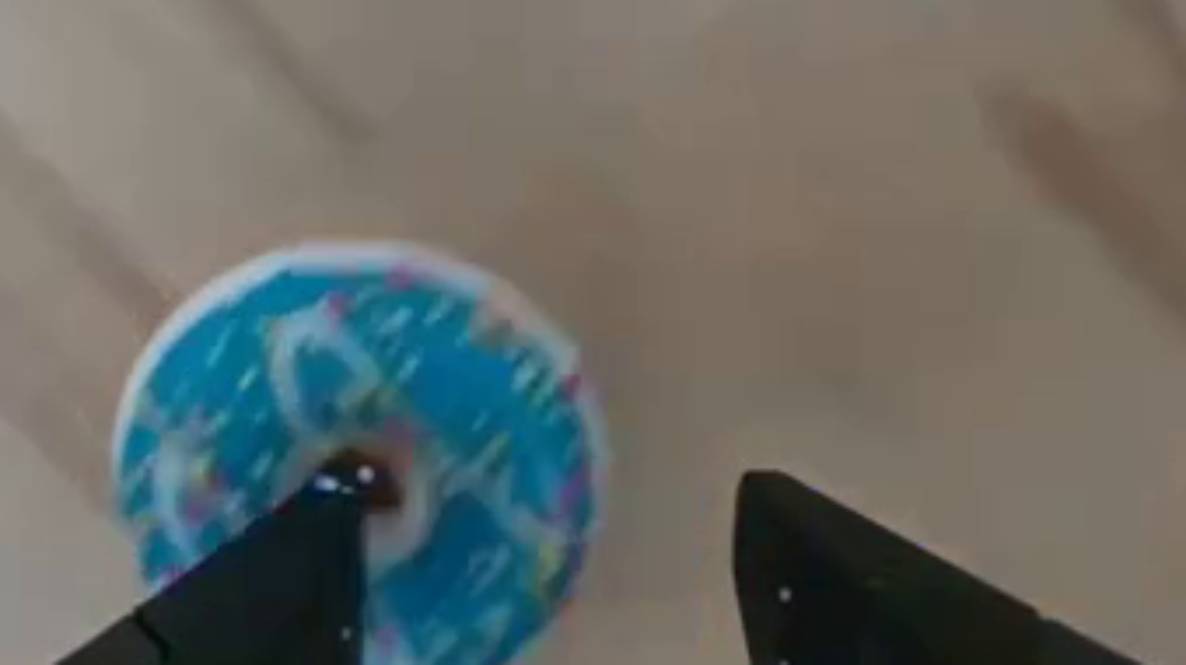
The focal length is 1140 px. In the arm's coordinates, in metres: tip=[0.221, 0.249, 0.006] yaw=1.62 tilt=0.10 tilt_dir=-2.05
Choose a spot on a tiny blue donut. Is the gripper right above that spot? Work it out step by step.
Tiny blue donut: pixel (477, 568)
Going straight down, the gripper lands at: (572, 523)
Gap right in the image ≈ -0.009 m
Gap up in the image ≈ -0.003 m
Image right, in the arm's axes = (cos(yaw), sin(yaw)) = (cos(1.62), sin(1.62)) = (-0.049, 0.999)
Image up, in the arm's axes = (-sin(yaw), cos(yaw)) = (-0.999, -0.049)
Move = gap right × image right + gap up × image up = -0.009 × (-0.049, 0.999) + (-0.003) × (-0.999, -0.049) = (0.003, -0.009) m
Target = tip + move = (0.221, 0.249) + (0.003, -0.009) = (0.224, 0.240) m
Length of the move = √(0.003² + (-0.009)²) = 0.009 m
Lined up (within 0.02 m)? 0.009 < 0.02, so yes
